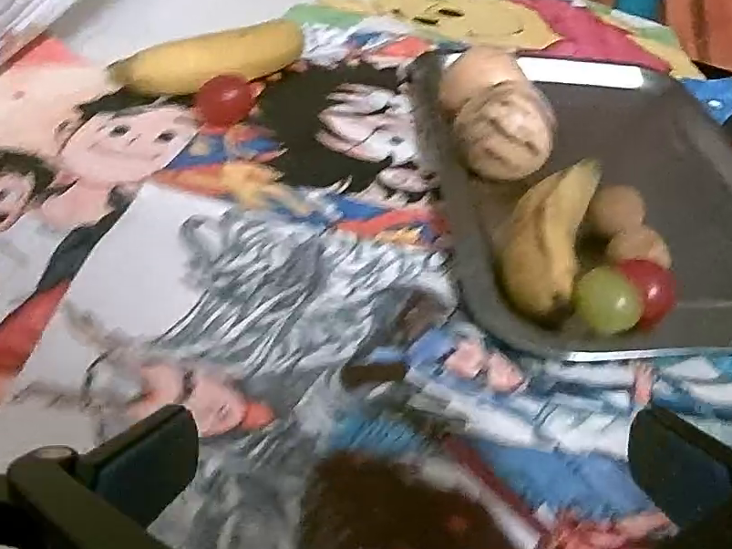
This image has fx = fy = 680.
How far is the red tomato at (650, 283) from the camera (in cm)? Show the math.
Real size: about 2.5 cm
Opposite edges: (641, 260), (663, 318)
Size in pixels = sqrt((663 - 641)^2 + (318 - 260)^2) = 62 px
Depth = focal length * real size / size in pixels = 680 * 2.5 / 62 = 27.4 cm
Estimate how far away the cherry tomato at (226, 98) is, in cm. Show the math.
Real size: about 3.2 cm
Opposite edges: (198, 113), (251, 86)
Size in pixels = sqrt((251 - 198)^2 + (113 - 86)^2) = 59 px
Depth = focal length * real size / size in pixels = 680 * 3.2 / 59 = 36.9 cm
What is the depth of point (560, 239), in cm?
27.1
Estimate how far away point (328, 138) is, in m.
0.365
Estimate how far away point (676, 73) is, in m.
0.582
